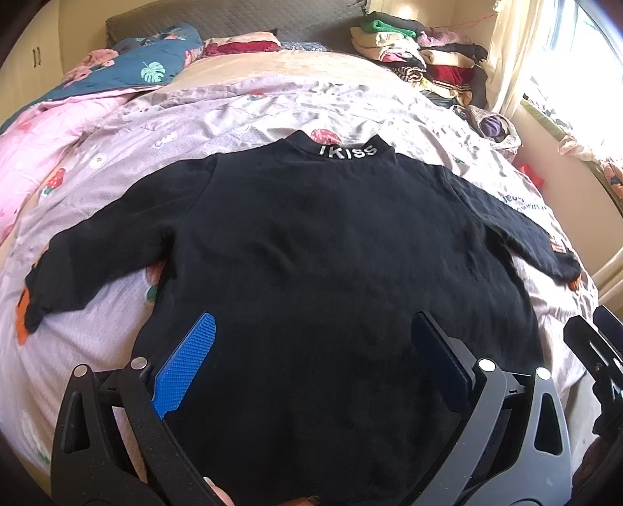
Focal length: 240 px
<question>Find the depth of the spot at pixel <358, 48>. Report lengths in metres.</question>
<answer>1.313</answer>
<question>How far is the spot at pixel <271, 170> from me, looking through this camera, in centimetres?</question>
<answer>27.0</answer>
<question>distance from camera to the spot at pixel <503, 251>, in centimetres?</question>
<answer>23.2</answer>
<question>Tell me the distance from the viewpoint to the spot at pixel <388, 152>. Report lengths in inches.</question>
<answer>13.4</answer>
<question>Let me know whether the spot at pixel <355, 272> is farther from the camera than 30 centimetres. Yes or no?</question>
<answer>no</answer>
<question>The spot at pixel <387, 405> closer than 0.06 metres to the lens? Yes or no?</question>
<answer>no</answer>
